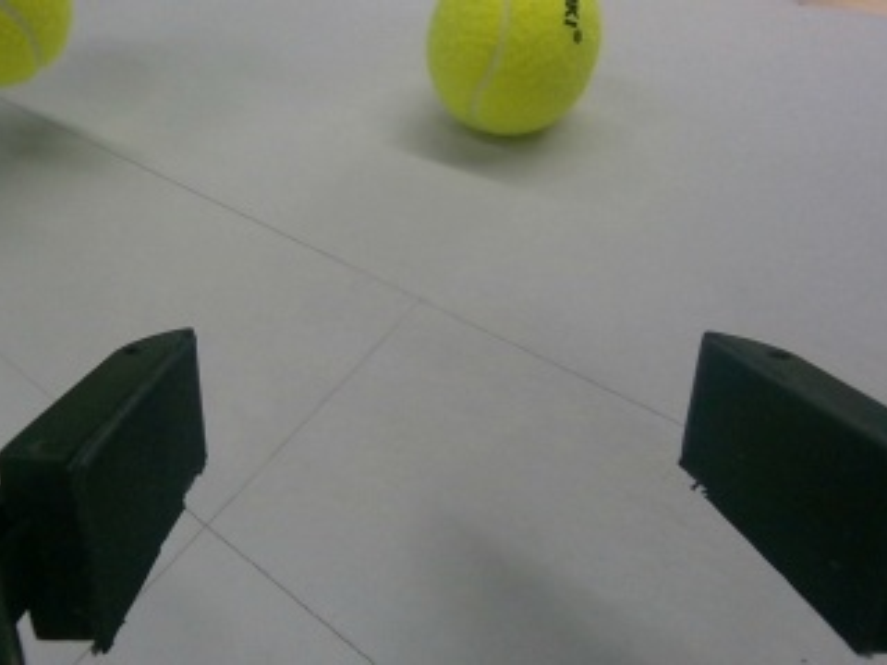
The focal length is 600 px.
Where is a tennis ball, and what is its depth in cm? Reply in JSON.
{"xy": [511, 48], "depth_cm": 21.1}
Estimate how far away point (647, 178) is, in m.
0.233
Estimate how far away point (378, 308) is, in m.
0.193
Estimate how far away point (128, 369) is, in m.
0.081
